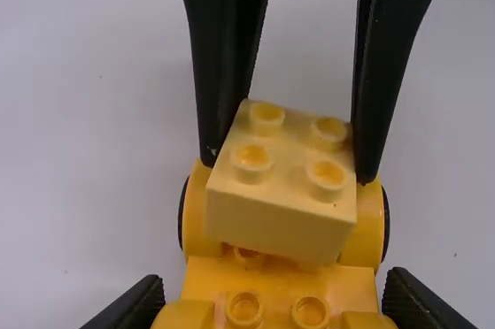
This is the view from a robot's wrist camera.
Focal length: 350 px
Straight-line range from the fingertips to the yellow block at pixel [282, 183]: 3.6 centimeters.
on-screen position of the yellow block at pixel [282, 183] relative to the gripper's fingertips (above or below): Above.
